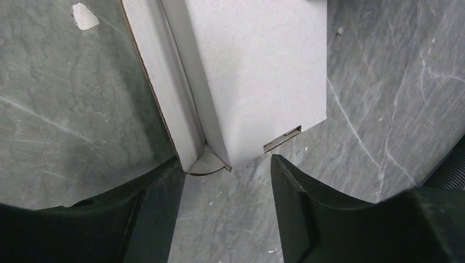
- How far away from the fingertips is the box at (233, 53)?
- 6.8cm
